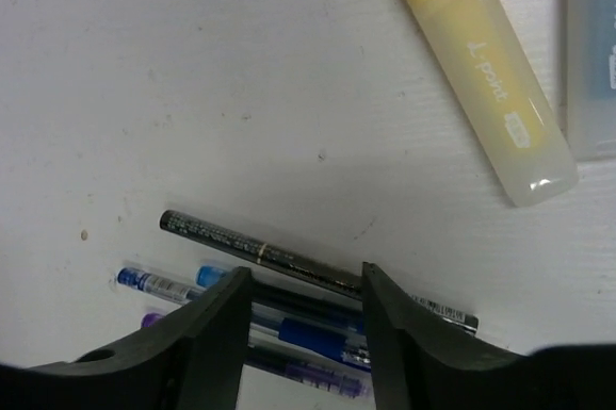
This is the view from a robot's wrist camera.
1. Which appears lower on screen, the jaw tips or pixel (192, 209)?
the jaw tips
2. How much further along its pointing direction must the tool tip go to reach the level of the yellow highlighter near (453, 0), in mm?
51 millimeters
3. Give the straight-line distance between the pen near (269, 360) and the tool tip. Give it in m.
0.070 meters
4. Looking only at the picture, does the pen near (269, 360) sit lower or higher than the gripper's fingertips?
lower
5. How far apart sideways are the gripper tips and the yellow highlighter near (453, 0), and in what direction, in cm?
right by 4.5 centimeters
